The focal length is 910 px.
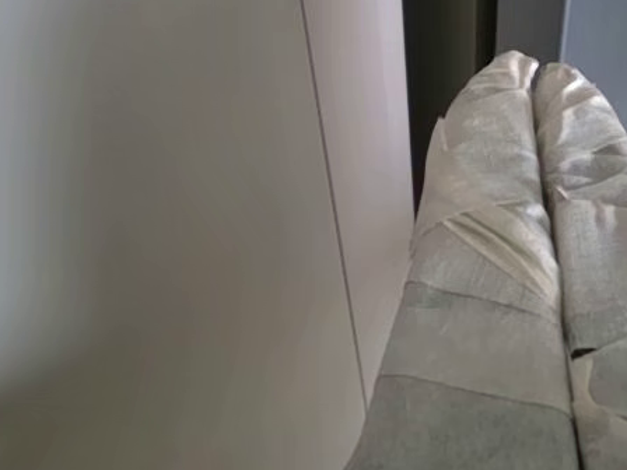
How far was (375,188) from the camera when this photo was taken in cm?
54.6

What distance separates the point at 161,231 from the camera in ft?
1.386

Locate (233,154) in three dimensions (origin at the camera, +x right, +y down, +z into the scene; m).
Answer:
(-0.036, -0.038, 0.428)

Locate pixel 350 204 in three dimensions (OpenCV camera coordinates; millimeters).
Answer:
(22, -18, 531)

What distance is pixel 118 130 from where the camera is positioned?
0.370 meters

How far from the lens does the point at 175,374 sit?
492 millimetres

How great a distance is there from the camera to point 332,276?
561 mm

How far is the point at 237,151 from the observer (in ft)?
1.408

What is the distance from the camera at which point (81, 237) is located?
38.9 cm

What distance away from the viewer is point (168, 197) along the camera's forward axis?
1.356 ft

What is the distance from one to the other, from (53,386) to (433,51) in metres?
0.259

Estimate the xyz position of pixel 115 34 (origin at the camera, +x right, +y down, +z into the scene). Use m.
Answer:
(-0.072, -0.074, 0.341)

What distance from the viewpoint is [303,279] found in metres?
0.534
